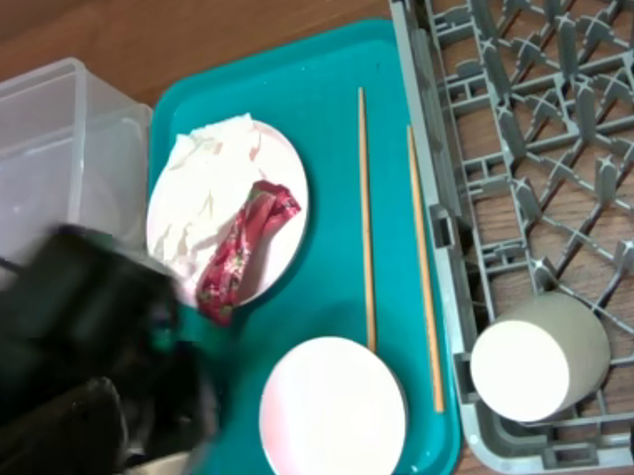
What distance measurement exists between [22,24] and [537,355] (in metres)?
0.820

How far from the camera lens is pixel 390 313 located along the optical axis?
0.451 meters

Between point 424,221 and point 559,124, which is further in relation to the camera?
point 424,221

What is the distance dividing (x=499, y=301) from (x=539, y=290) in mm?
32

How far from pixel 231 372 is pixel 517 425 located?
274 millimetres

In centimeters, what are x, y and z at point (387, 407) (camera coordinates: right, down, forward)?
(5.6, 13.1, 42.2)

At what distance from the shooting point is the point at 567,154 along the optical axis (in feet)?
1.293

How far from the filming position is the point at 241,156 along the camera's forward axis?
0.539m

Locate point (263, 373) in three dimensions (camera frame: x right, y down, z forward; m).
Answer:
(-0.045, 0.121, 0.497)

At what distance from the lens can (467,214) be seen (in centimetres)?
40.7

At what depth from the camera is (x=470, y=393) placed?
32.0 cm

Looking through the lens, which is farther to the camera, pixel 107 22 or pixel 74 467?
pixel 107 22

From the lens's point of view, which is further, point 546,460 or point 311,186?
point 311,186

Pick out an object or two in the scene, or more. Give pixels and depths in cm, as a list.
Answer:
- white napkin (206,164): 55.5 cm
- red foil wrapper (241,245): 48.5 cm
- white plate (283,231): 50.7 cm

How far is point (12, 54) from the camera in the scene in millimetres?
788

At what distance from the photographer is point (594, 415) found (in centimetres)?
36.3

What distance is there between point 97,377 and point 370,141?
0.301m

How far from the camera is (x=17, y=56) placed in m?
0.781
